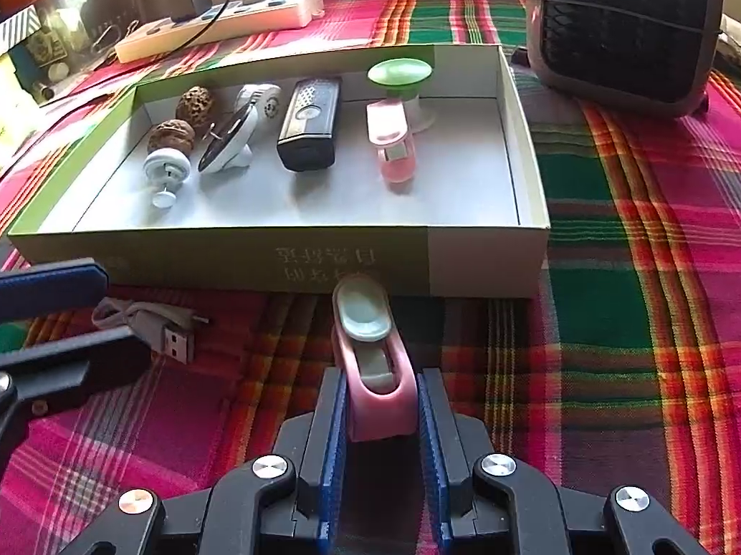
**Question:** I'd like to know the distance between the power strip at (291, 8) and the shallow cardboard box at (466, 231). (in metres)
**Answer:** 0.356m

**Question:** Give your best guess for how wide the pink clip at (370, 351) is. (in metres)
**Answer:** 0.018m

**Question:** Which lies at a shorter distance from the camera: the pink clip at (370, 351) or the power strip?
**Answer:** the pink clip

